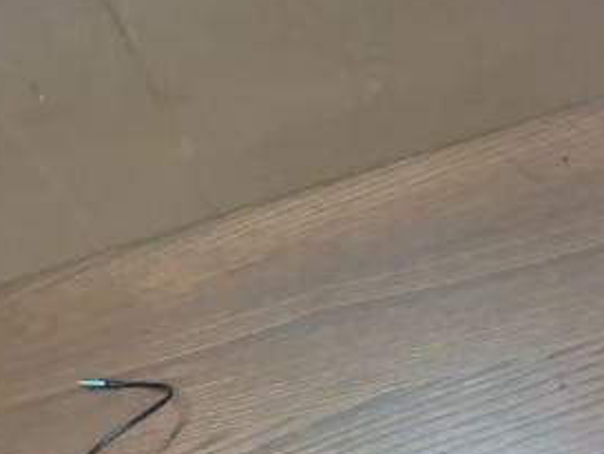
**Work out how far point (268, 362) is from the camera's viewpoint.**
The camera is 68.2 cm from point (268, 362).

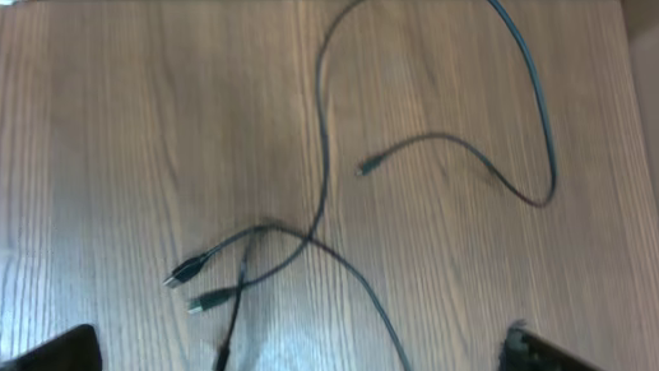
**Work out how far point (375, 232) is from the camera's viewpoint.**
The camera is 43.7 cm from point (375, 232).

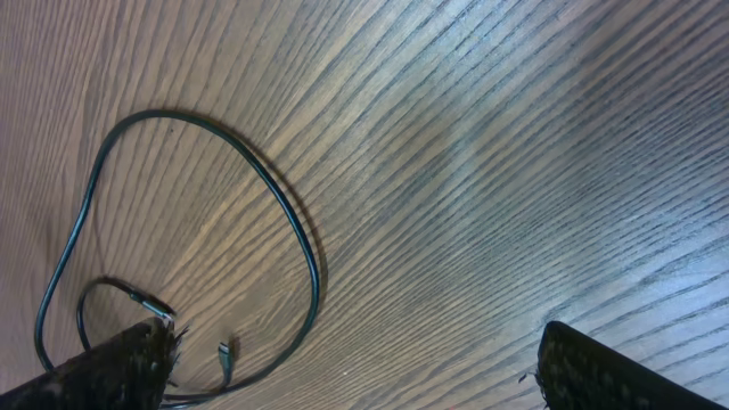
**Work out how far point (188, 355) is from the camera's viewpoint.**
The camera is 32.8 cm from point (188, 355).

